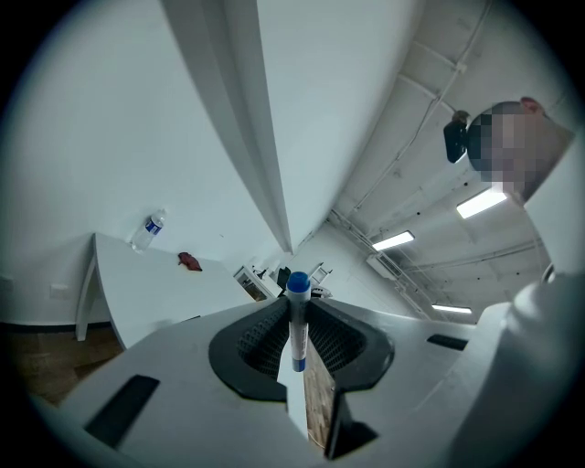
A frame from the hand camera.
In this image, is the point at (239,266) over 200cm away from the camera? no
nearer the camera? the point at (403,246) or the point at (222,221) That's the point at (222,221).
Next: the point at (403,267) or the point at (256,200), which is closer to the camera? That would be the point at (256,200).
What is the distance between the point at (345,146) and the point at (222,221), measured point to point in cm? It's about 113cm.
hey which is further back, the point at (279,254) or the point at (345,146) It would be the point at (279,254).
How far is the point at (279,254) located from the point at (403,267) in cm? Looks like 350cm.
